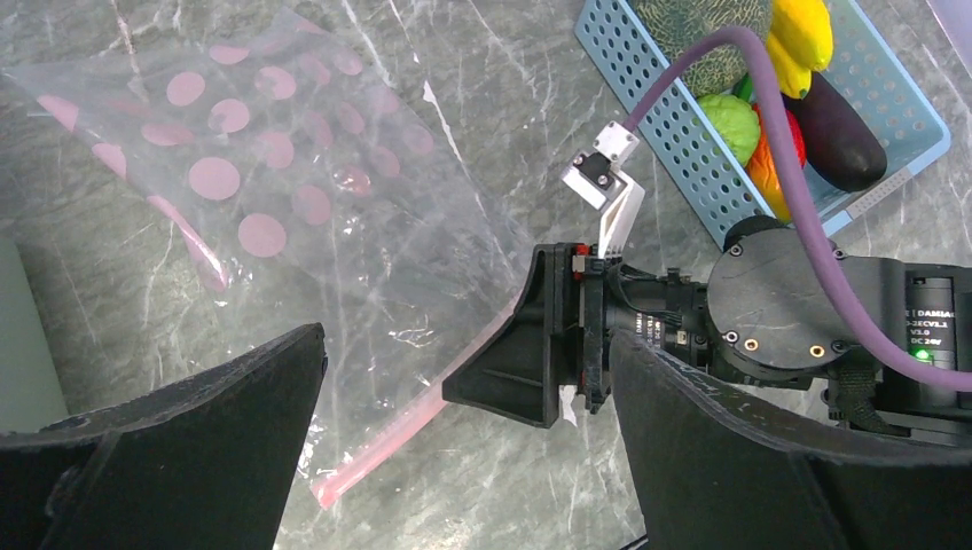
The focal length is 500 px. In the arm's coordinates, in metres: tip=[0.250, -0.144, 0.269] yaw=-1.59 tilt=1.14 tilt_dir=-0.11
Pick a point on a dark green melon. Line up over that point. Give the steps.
Dark green melon: pixel (680, 22)
Going straight down, the gripper lands at: (417, 376)
Gap right in the image ≈ 0.187 m
Gap up in the image ≈ 0.270 m
Image right, in the arm's axes = (cos(yaw), sin(yaw)) = (cos(-1.59), sin(-1.59)) = (-0.019, -1.000)
Image up, in the arm's axes = (-sin(yaw), cos(yaw)) = (1.000, -0.019)
Move = gap right × image right + gap up × image up = 0.187 × (-0.019, -1.000) + 0.270 × (1.000, -0.019) = (0.266, -0.192) m
Target = tip + move = (0.250, -0.144) + (0.266, -0.192) = (0.516, -0.336) m
Length of the move = √(0.266² + (-0.192)²) = 0.328 m
Lined up before the move (within 0.02 m)? 0.328 ≥ 0.02, so no
